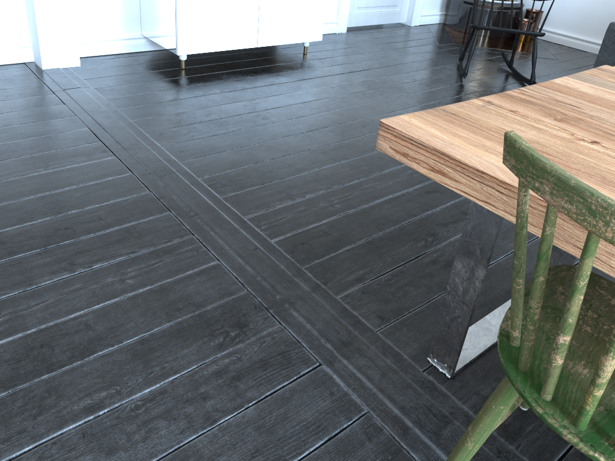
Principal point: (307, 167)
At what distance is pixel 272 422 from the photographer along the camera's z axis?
4.03ft

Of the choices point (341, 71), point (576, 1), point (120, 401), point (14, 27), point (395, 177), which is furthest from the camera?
point (576, 1)

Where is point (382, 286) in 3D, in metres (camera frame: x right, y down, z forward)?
(0.24, 0.38, 1.70)

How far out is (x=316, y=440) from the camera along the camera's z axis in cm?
120

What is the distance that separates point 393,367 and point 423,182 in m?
1.11

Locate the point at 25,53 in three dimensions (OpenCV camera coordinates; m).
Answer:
(-1.74, -0.71, 3.27)

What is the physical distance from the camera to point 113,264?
167 centimetres

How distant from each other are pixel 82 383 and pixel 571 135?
1.24 metres

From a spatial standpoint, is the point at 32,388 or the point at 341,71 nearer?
the point at 32,388

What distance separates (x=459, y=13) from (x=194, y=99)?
3466mm

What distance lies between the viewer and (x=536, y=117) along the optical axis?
115 centimetres

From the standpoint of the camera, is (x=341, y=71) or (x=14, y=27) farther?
(x=341, y=71)

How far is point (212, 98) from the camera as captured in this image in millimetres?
3063

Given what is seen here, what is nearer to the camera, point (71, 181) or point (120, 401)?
point (120, 401)

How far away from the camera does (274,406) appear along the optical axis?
49.9 inches

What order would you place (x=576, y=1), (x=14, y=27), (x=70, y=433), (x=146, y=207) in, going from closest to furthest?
(x=70, y=433) → (x=146, y=207) → (x=14, y=27) → (x=576, y=1)

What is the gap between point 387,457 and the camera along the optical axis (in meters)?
1.18

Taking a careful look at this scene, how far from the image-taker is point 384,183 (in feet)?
7.65

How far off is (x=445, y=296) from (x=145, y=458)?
78cm

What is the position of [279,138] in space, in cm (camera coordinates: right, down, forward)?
(-14, -15, 266)

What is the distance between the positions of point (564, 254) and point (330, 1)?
11.5ft

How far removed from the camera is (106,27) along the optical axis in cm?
353

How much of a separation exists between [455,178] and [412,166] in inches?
3.8
